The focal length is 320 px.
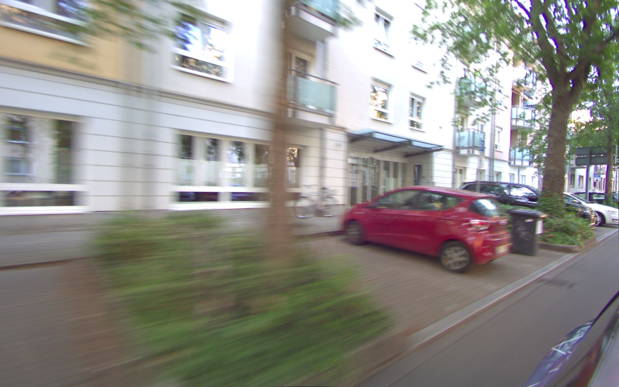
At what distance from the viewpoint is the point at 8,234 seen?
601 centimetres

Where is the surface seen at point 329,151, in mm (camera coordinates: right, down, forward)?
(875, -1344, 11535)

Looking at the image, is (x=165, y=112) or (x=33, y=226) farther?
(x=165, y=112)

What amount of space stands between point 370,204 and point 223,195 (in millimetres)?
7520

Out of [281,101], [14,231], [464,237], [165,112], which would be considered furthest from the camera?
[165,112]

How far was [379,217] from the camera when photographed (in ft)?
23.1

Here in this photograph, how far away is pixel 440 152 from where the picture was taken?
16736mm

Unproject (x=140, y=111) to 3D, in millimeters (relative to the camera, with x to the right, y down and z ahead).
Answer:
(-3870, -1769, 7511)

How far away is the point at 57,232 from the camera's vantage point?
6.43 metres

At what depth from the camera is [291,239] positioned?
296 inches

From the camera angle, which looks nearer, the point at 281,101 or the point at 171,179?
the point at 281,101

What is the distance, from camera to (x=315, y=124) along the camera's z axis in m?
10.5

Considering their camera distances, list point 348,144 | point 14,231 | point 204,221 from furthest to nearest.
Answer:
point 348,144 > point 14,231 > point 204,221

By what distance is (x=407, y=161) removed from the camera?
17.2 m

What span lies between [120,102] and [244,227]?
3.96 m

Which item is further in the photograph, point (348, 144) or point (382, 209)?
point (348, 144)

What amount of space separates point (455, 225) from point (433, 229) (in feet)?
1.32

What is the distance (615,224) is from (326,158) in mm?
13666

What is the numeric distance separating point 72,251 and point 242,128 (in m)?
5.29

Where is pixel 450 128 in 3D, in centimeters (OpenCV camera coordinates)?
(791, -320, 1744)

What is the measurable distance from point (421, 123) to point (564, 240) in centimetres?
897

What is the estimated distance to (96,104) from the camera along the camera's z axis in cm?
695

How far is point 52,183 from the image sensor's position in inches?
261
